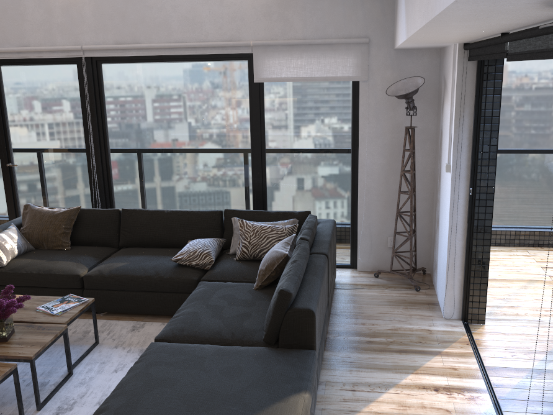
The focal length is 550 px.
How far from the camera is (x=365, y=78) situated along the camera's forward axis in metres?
4.85

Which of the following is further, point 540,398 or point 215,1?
point 215,1

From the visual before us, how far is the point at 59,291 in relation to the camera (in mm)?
4478

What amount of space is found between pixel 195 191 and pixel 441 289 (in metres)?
2.52

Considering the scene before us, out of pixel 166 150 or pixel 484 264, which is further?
pixel 166 150

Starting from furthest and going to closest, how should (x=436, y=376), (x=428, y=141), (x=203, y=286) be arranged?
(x=428, y=141) > (x=203, y=286) > (x=436, y=376)

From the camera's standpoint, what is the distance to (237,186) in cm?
539

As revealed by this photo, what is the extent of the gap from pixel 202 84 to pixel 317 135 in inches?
46.9

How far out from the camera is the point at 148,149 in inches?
214

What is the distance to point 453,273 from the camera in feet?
13.6

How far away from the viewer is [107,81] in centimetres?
534

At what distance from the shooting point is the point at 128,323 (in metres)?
4.30

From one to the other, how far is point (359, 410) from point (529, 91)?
39.7 m

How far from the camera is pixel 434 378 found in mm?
3438

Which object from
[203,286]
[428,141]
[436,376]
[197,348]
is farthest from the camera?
[428,141]

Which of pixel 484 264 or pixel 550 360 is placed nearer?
pixel 550 360

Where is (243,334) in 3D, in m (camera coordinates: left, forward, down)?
(0.20, 3.31, 0.76)

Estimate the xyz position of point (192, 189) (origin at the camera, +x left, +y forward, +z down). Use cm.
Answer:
(83, 547, -18)

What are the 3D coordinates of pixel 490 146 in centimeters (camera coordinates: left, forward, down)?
(-152, 389, -44)

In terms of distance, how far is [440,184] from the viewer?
4572 millimetres

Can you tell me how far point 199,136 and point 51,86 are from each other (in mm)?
1558

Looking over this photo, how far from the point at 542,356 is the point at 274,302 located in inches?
77.3

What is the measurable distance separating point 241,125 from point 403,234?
1841 mm
